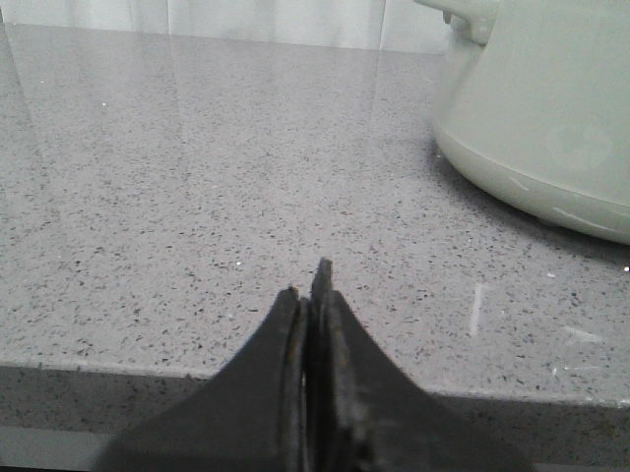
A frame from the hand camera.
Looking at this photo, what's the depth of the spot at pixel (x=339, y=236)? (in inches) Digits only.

10.6

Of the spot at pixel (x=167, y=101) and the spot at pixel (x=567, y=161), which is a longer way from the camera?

spot at pixel (x=167, y=101)

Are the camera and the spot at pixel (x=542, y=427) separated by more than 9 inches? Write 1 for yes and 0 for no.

0

